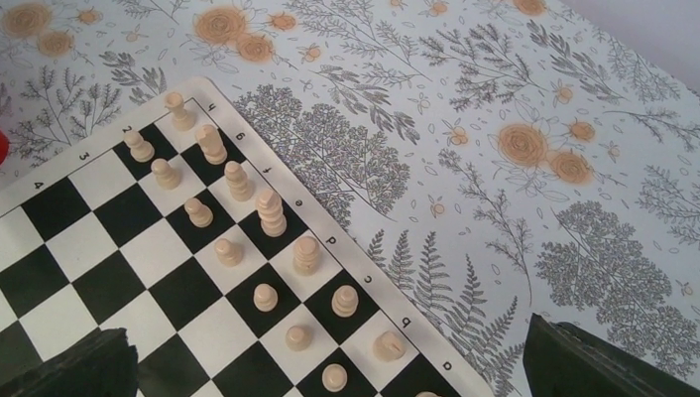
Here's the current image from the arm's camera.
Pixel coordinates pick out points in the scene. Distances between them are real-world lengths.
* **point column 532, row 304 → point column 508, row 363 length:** 45 millimetres
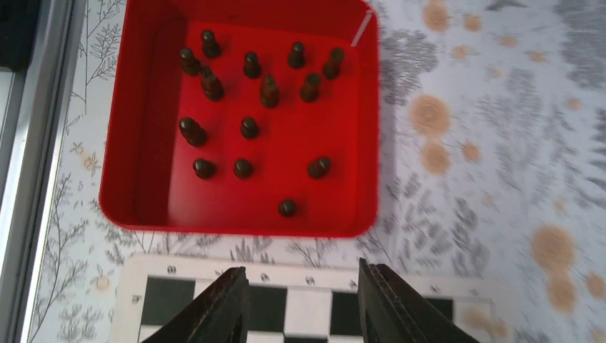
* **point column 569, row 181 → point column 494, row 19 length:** 183 millimetres
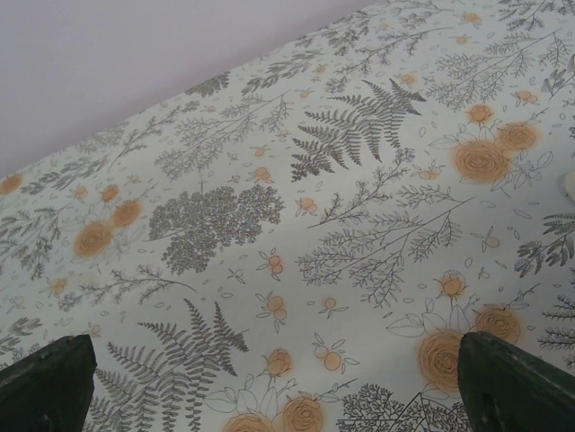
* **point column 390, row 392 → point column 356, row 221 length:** 133 millimetres
